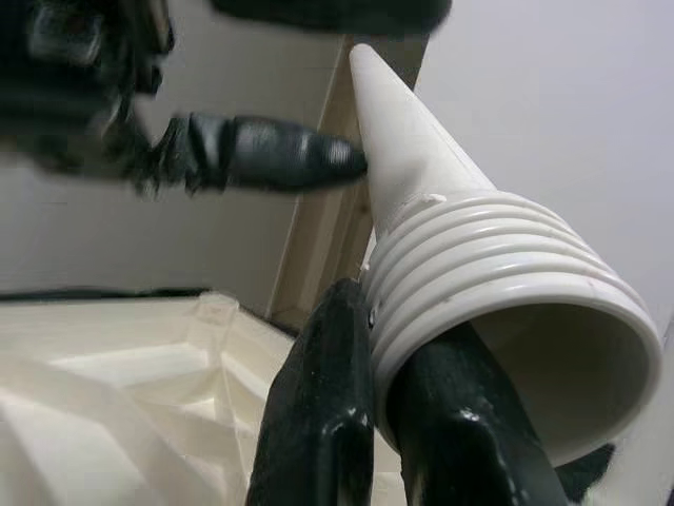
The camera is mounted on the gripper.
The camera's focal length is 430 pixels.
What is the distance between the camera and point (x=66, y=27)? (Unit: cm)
~8 centimetres.
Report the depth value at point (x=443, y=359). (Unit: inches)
~2 inches.
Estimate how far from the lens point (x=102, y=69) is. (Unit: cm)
~8 centimetres.
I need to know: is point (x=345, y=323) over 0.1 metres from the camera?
No.
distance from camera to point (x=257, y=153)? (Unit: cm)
~12 centimetres.
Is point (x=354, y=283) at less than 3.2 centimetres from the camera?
No.
